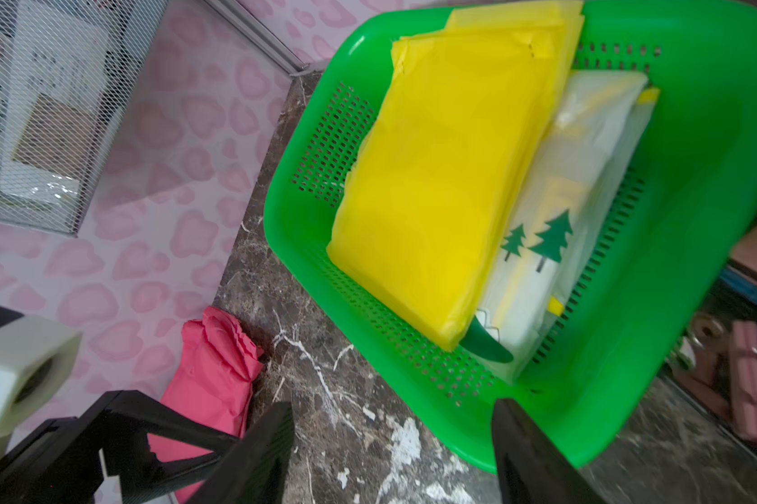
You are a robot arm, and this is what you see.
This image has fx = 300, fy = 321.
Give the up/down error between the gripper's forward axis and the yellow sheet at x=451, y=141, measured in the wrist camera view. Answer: Up 4.9 cm.
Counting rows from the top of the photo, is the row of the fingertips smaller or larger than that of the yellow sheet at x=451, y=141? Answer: Larger.
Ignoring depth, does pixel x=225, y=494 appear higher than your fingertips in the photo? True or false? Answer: False.
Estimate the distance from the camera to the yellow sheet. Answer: 24.7 cm.
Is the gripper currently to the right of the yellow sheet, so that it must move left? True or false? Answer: False.
